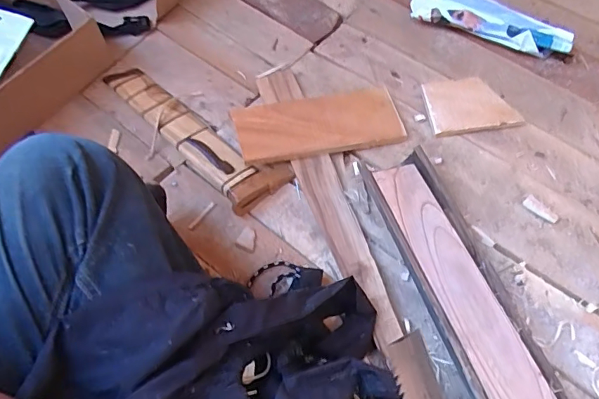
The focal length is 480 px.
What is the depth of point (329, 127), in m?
0.673
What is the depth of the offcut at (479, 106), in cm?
72.6
